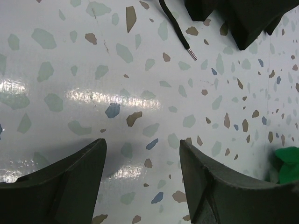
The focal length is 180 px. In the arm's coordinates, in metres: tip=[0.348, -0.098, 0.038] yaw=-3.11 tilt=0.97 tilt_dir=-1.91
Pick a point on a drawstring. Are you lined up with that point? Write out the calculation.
Drawstring: at (177, 29)
Going straight down, the gripper lands at: (128, 139)
Gap right in the picture ≈ 0.053 m
Gap up in the picture ≈ 0.118 m
Picture right, in the arm's axes = (cos(yaw), sin(yaw)) = (cos(-3.11), sin(-3.11)) = (-1.000, -0.032)
Picture up, in the arm's axes = (-sin(yaw), cos(yaw)) = (0.032, -1.000)
Move = gap right × picture right + gap up × picture up = 0.053 × (-1.000, -0.032) + 0.118 × (0.032, -1.000) = (-0.049, -0.120) m
Goal = tip + move = (0.348, -0.098) + (-0.049, -0.120) = (0.299, -0.218) m
Distance to move = √((-0.049)² + (-0.120)²) = 0.130 m
Lined up (within 0.02 m)? 0.130 ≥ 0.02, so no
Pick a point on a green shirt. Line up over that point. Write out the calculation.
Green shirt: at (289, 161)
Going straight down, the gripper lands at: (128, 139)
Gap right in the picture ≈ 0.244 m
Gap up in the picture ≈ -0.042 m
Picture right, in the arm's axes = (cos(yaw), sin(yaw)) = (cos(-3.11), sin(-3.11)) = (-1.000, -0.032)
Picture up, in the arm's axes = (-sin(yaw), cos(yaw)) = (0.032, -1.000)
Move = gap right × picture right + gap up × picture up = 0.244 × (-1.000, -0.032) + (-0.042) × (0.032, -1.000) = (-0.245, 0.034) m
Goal = tip + move = (0.348, -0.098) + (-0.245, 0.034) = (0.103, -0.064) m
Distance to move = √((-0.245)² + 0.034²) = 0.247 m
Lined up already (within 0.02 m)? 0.247 ≥ 0.02, so no
